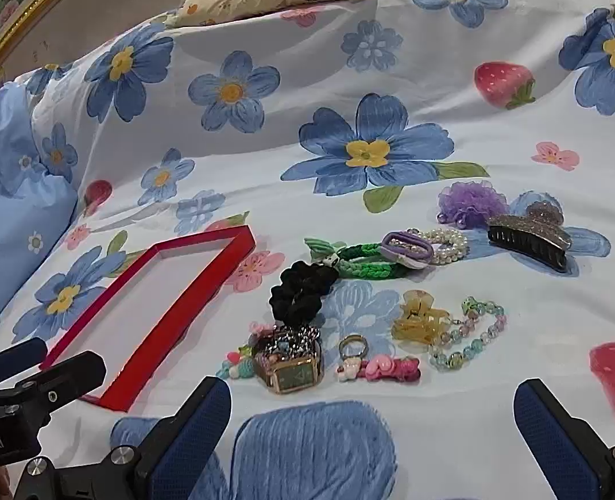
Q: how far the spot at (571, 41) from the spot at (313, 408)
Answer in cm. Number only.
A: 71.9
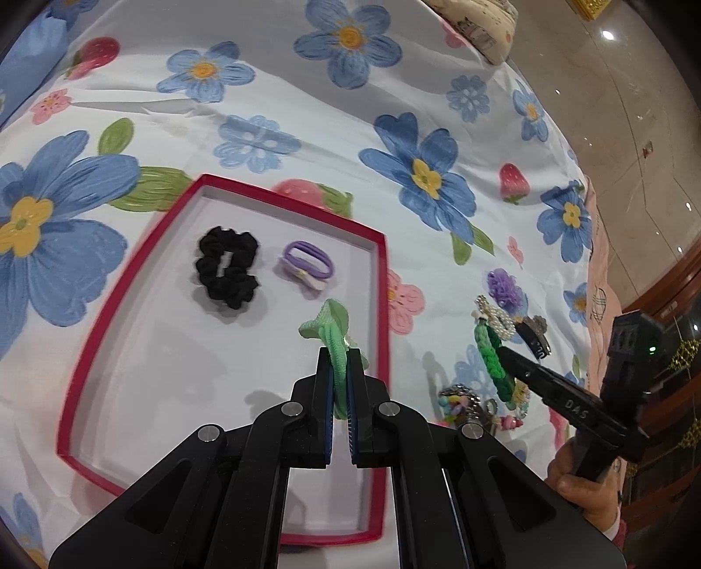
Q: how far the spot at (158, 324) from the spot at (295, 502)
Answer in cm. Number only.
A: 16.1
